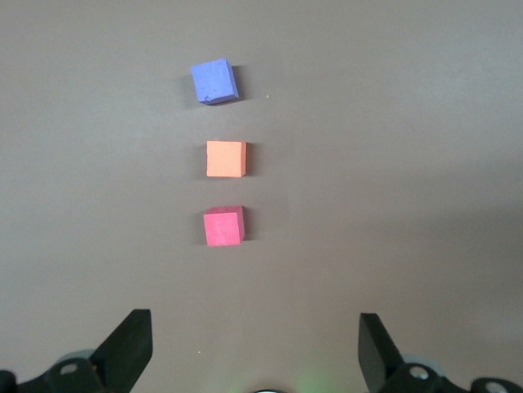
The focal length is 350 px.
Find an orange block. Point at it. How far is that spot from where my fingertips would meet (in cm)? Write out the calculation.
Where the fingertips would meet: at (255, 332), depth ≈ 16.4 cm
Orange block: at (225, 155), depth ≈ 59.6 cm
Forward = object depth - fingertip depth = 59.6 - 16.4 = 43.2 cm
Right of the fingertips ≈ -7.8 cm
Down from the fingertips ≈ -13.7 cm
Distance = √(forward² + right² + down²) = √(43.2² + (-7.8)² + (-13.7)²) = 46.0 cm
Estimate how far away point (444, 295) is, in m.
0.685
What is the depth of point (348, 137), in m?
0.641
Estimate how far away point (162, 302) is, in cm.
71.4
